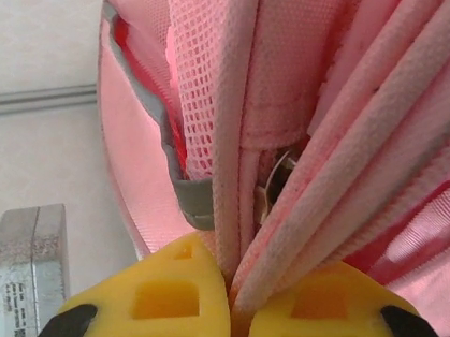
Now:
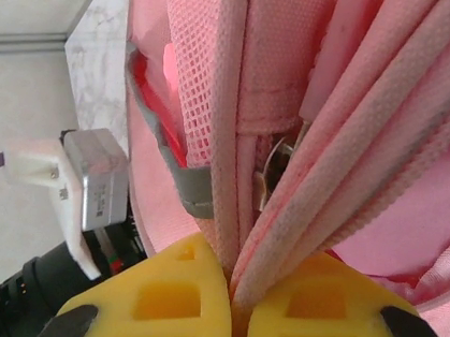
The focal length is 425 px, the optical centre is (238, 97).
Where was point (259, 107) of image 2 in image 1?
moved
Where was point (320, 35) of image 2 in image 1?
moved
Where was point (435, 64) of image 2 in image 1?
moved
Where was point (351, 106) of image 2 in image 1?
moved
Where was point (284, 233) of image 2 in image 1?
moved
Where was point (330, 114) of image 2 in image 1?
moved
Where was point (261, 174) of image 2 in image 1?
moved
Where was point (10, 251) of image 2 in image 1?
hidden
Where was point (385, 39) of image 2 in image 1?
moved
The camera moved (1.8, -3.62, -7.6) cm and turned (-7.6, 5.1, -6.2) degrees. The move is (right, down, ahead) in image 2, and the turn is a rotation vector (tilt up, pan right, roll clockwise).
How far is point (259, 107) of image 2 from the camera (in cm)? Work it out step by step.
Match in image 1: it moved, so can't triangulate
Depth by eye ≈ 7.4 cm
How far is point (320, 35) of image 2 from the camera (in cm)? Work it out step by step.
Match in image 1: it moved, so can't triangulate
Depth by eye ≈ 7.8 cm
